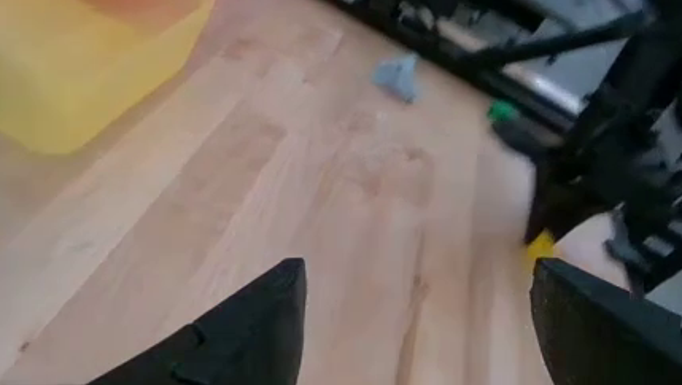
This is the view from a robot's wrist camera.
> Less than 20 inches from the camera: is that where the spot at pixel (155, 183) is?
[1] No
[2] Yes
[2] Yes
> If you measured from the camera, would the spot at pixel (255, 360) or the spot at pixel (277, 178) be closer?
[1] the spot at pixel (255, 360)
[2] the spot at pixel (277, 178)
[1] the spot at pixel (255, 360)
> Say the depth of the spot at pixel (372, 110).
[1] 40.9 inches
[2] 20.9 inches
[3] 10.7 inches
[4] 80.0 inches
[2] 20.9 inches
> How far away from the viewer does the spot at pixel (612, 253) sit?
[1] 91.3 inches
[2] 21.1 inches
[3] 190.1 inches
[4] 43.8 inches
[2] 21.1 inches
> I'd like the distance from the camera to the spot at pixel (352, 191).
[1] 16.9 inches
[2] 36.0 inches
[1] 16.9 inches
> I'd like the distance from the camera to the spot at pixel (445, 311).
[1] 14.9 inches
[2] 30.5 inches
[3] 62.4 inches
[1] 14.9 inches
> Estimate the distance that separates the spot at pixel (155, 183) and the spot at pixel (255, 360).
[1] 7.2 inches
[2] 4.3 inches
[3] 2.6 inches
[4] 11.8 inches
[4] 11.8 inches
